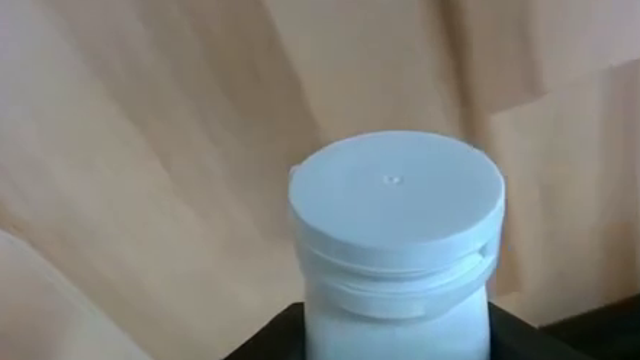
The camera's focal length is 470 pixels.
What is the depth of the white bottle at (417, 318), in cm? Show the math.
Physical span ≈ 3.3 cm
Edges: (306, 318), (488, 318)
Span in pixels = 488 − 306 = 182 px
Depth = focal length × physical span / span in pixels = 470 × 3.3 / 182 = 8.5 cm
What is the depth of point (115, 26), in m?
0.107
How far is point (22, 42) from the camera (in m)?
0.106
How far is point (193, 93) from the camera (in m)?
0.118
